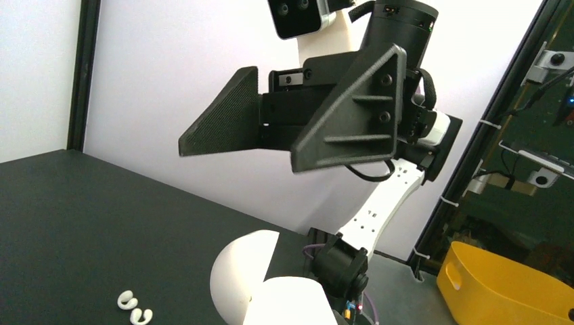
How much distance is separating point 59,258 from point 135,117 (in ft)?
1.41

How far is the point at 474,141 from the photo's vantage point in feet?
2.27

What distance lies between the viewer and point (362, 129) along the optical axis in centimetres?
16.9

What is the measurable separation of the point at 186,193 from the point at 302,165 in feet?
2.32

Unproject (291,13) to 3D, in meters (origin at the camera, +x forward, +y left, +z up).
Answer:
(0.206, -0.001, 0.107)

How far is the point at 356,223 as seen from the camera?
486 millimetres

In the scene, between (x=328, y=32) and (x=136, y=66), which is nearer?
(x=328, y=32)

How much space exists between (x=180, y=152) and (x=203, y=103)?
60.1 centimetres

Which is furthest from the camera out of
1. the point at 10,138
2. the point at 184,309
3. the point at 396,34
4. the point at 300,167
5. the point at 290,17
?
the point at 10,138

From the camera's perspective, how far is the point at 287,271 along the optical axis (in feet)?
2.01

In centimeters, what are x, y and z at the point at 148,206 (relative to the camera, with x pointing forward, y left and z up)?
(67.1, 32.2, -9.4)

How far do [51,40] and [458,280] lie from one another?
106.4 cm

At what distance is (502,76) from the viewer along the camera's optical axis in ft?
2.14

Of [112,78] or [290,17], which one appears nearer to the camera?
[290,17]

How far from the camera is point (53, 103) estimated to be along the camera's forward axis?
727 millimetres

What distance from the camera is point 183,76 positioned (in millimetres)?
740

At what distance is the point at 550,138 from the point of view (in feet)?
2.16

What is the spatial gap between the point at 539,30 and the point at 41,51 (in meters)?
1.09

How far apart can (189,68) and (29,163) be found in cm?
43.2

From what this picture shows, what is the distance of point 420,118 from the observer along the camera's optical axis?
309 millimetres

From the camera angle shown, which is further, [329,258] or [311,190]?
[311,190]

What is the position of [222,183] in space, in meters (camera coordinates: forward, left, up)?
(0.801, 0.182, -0.051)

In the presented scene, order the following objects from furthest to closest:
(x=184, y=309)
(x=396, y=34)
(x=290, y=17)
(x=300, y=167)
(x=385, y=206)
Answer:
1. (x=385, y=206)
2. (x=184, y=309)
3. (x=396, y=34)
4. (x=290, y=17)
5. (x=300, y=167)
